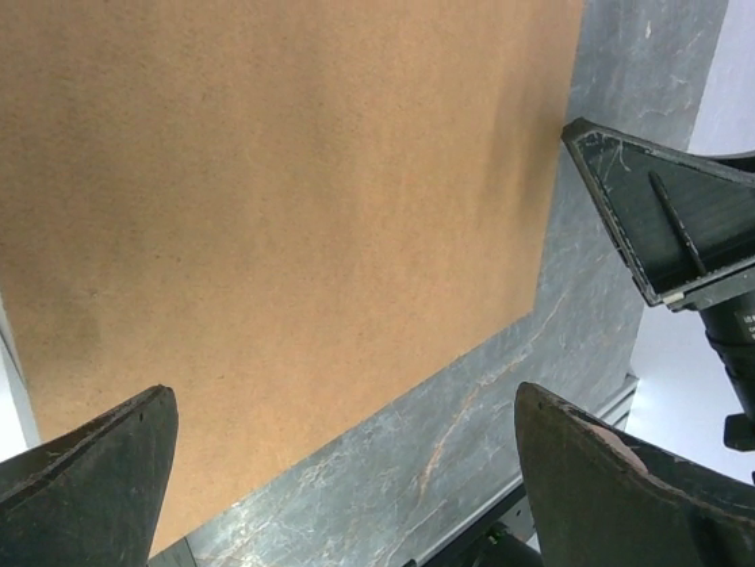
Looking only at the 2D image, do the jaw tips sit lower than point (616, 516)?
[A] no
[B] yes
A
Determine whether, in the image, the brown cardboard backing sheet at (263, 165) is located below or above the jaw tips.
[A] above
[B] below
A
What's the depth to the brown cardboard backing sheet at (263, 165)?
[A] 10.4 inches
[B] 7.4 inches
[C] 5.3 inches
B
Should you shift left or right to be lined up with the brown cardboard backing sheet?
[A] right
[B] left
B
